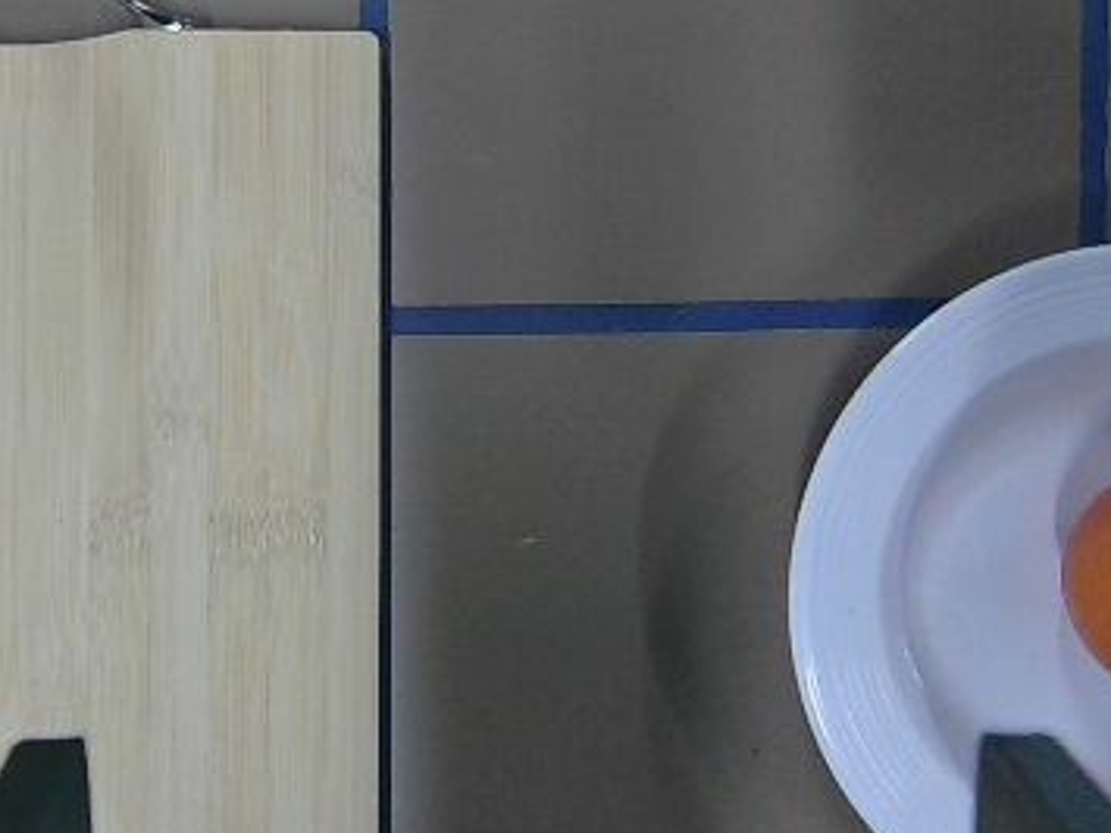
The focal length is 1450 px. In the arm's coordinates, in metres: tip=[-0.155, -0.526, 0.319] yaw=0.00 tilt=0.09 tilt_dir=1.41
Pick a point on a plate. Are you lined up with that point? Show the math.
Plate: pixel (1096, 364)
Going straight down, the gripper lands at: (430, 411)
Gap right in the image ≈ 0.214 m
Gap up in the image ≈ 0.014 m
Image right, in the arm's axes = (cos(yaw), sin(yaw)) = (cos(0.00), sin(0.00)) = (1.000, 0.000)
Image up, in the arm's axes = (-sin(yaw), cos(yaw)) = (0.000, 1.000)
Move = gap right × image right + gap up × image up = 0.214 × (1.000, 0.000) + 0.014 × (0.000, 1.000) = (0.214, 0.014) m
Goal = tip + move = (-0.155, -0.526) + (0.214, 0.014) = (0.059, -0.512) m
Distance to move = √(0.214² + 0.014²) = 0.214 m
Lined up (within 0.02 m)? 0.214 ≥ 0.02, so no
